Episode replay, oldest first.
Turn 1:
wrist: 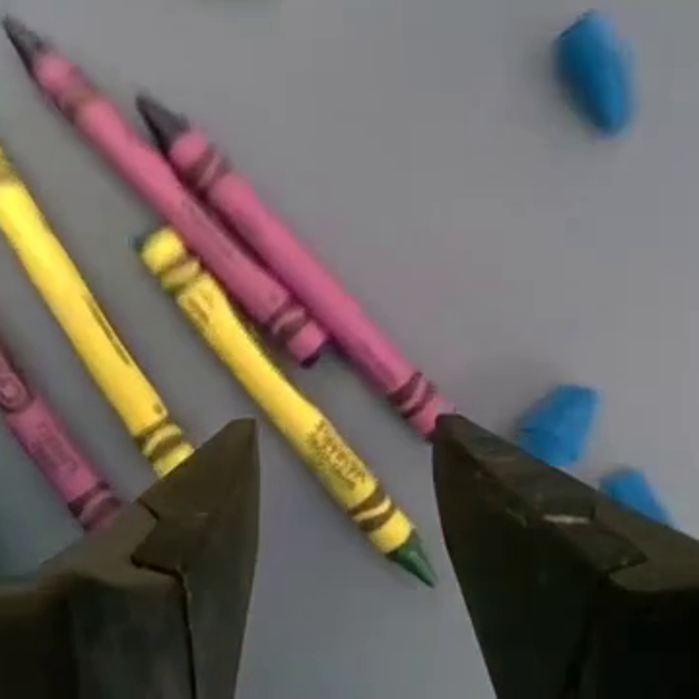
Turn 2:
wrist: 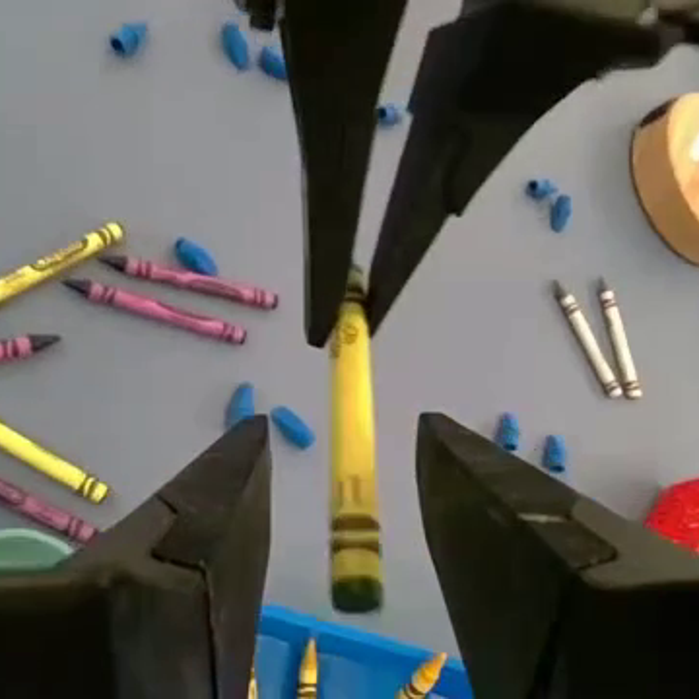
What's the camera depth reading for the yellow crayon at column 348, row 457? 109 mm
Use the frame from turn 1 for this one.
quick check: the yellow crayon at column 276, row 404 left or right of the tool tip left
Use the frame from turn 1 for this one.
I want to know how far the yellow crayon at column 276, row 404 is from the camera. 124 mm
